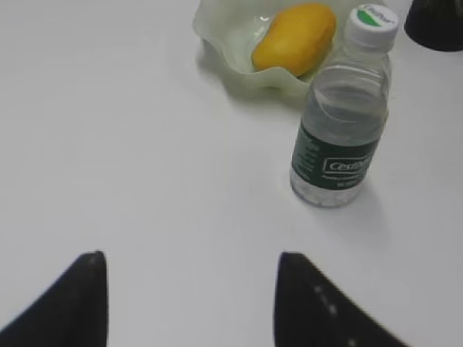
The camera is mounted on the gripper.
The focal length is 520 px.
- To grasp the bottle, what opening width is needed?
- The true width of the bottle is 5.7 cm.
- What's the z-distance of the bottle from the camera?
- From the viewpoint of this photo, the bottle is 36.5 cm away.
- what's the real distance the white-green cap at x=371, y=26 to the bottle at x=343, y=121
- A straight line from the white-green cap at x=371, y=26 to the bottle at x=343, y=121 would be 7.1 cm long.
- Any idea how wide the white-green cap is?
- Edge to edge, the white-green cap spans 3.0 cm.
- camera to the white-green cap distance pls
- Seen from the camera, the white-green cap lies at a depth of 32.1 cm.
